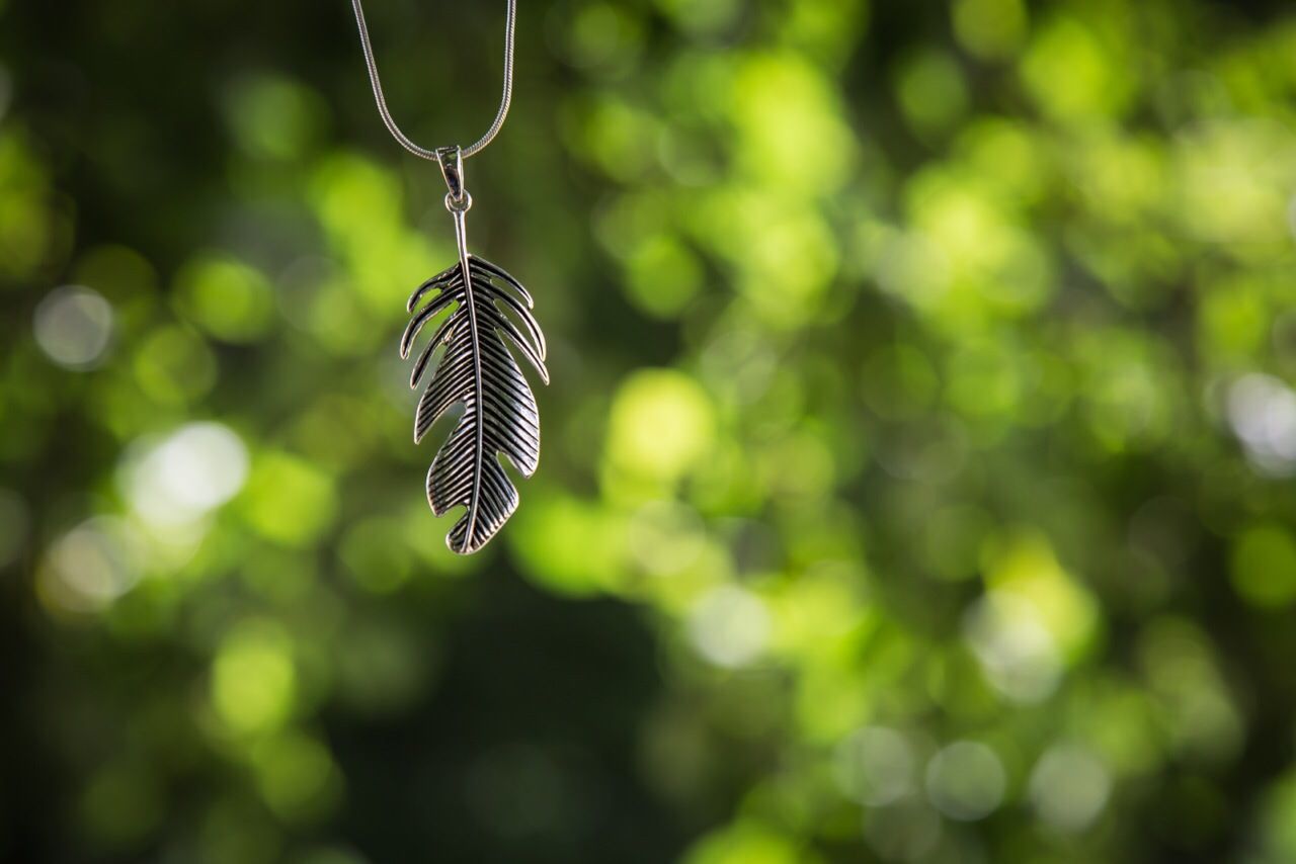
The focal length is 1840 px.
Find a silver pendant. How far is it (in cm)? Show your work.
Location: (475, 379)
Edge pixels: (455, 147), (482, 543)
Span in the image = √((482 − 455)² + (543 − 147)²) = 397 px
Real span ≈ 4.5 cm
Depth = focal length × real span ÷ span in the image = 1840 × 4.5 ÷ 397 = 20.9 cm
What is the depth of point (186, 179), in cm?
30.9
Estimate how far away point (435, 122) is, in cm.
30.9
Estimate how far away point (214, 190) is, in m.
0.31
